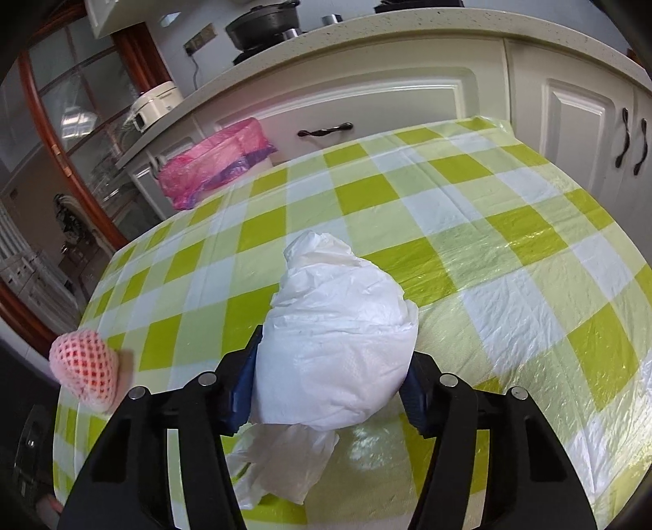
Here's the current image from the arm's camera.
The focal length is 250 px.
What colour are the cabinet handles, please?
They look black.
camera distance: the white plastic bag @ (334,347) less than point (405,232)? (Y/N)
Y
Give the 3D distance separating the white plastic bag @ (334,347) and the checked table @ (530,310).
5.0 inches
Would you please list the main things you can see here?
I can see a crumpled white bag between black gripper jaws, a table with a checked cover, a pink package, a pink netted item, cabinets, a black pot and a small white appliance on a counter.
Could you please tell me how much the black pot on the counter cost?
I'm sorry, but I can't tell the pot's price from a photo.
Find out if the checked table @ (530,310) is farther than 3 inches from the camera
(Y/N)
Y
